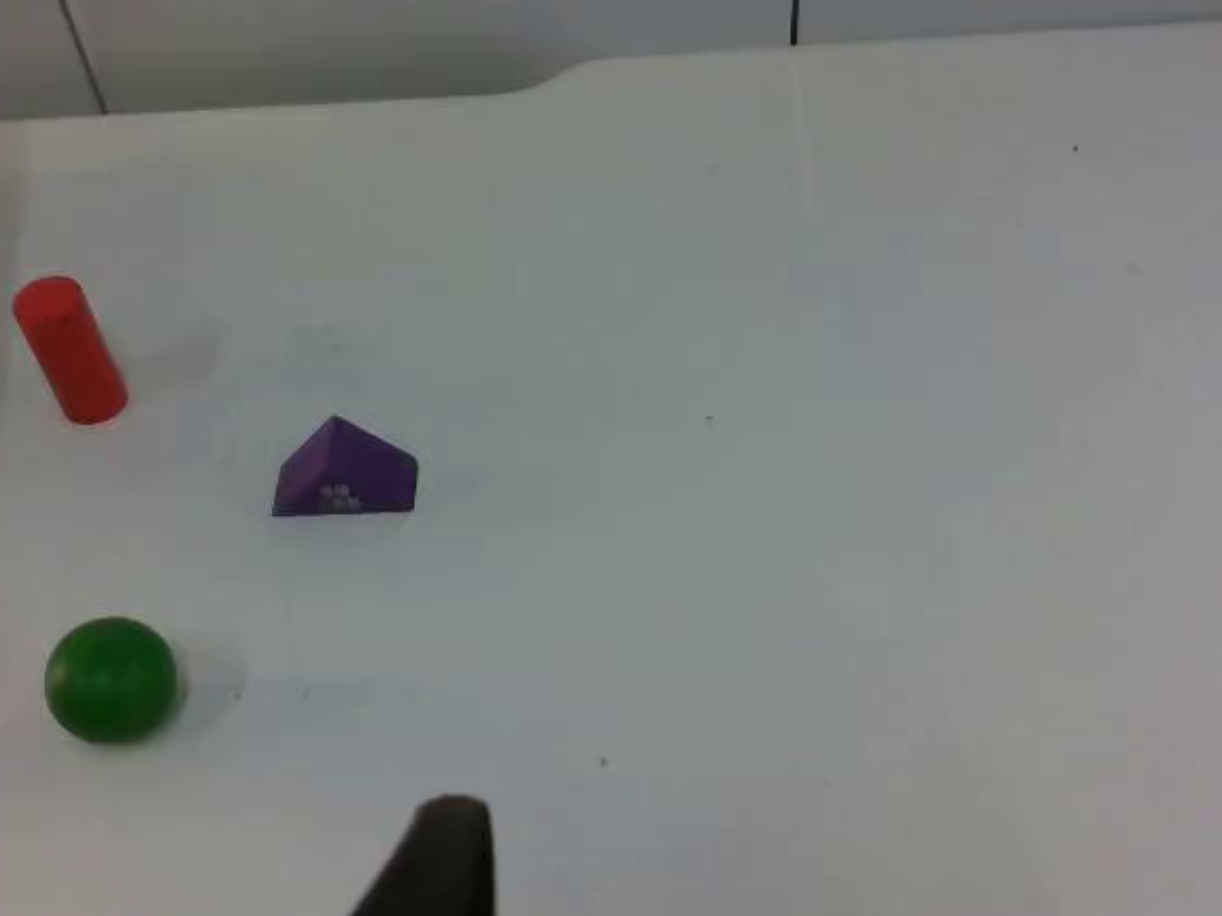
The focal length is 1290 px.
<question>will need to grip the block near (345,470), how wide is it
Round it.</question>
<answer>0.04 m.</answer>
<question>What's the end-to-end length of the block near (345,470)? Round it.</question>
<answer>0.06 m.</answer>
